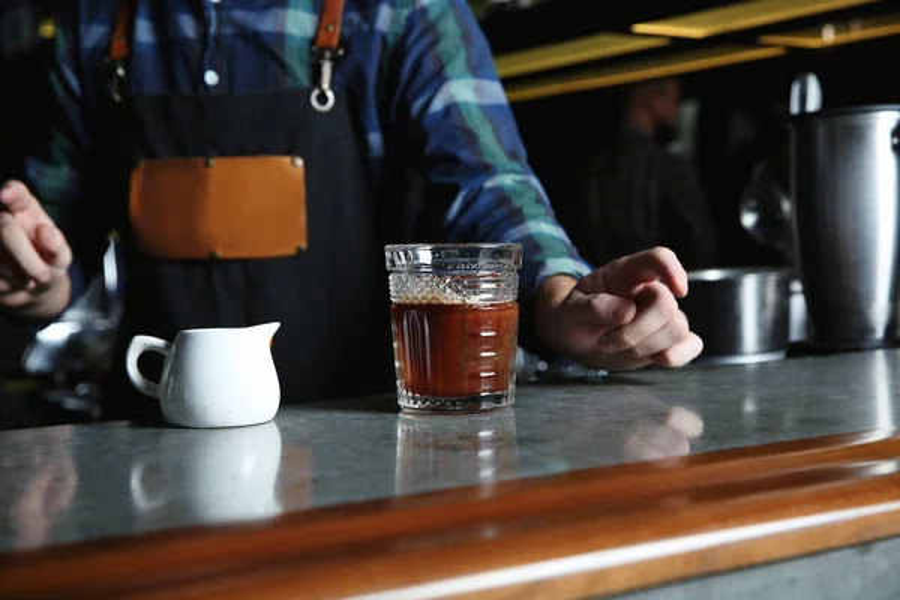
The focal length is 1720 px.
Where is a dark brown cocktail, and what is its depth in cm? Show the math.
Pixel: (455, 327)
Edges: (453, 246), (455, 410)
Apparent span = sqrt((455 - 453)^2 + (410 - 246)^2) = 164 px
Physical span ≈ 10.4 cm
Distance from the camera = focal length * physical span / apparent span = 1720 * 10.4 / 164 = 109.1 cm
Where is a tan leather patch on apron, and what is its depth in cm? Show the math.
Pixel: (219, 207)
Edges: (129, 207), (305, 206)
Apparent span = sqrt((305 - 129)^2 + (207 - 206)^2) = 176 px
Physical span ≈ 14.3 cm
Distance from the camera = focal length * physical span / apparent span = 1720 * 14.3 / 176 = 139.8 cm
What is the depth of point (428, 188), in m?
1.387
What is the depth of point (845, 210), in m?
1.430
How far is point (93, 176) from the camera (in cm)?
150.5
